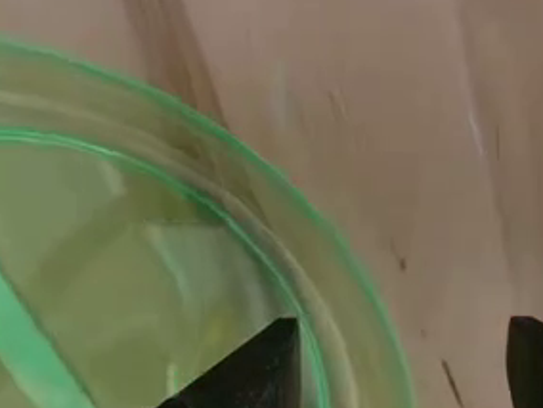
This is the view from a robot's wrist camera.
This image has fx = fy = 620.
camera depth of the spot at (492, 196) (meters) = 0.114
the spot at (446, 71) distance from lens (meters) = 0.108
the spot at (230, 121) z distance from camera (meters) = 0.117
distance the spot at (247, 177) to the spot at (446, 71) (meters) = 0.041
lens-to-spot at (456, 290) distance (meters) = 0.121
